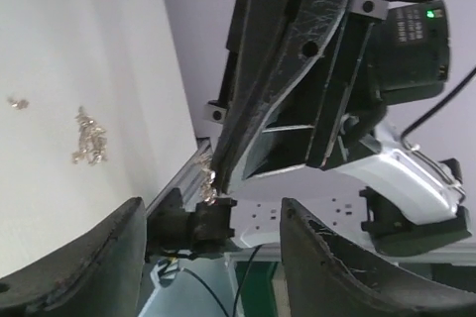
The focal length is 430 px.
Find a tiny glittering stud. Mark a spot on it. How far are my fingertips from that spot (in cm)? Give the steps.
Where the fingertips would meet: at (212, 205), depth ≈ 14.9 cm
Tiny glittering stud: at (89, 153), depth ≈ 56.6 cm
Forward = object depth - fingertip depth = 56.6 - 14.9 = 41.7 cm
Right of the fingertips ≈ -16.7 cm
Down from the fingertips ≈ -1.9 cm
Total distance = √(forward² + right² + down²) = √(41.7² + (-16.7)² + (-1.9)²) = 45.0 cm
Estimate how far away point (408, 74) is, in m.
0.281
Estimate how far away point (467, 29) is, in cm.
73.6
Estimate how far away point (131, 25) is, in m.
0.694
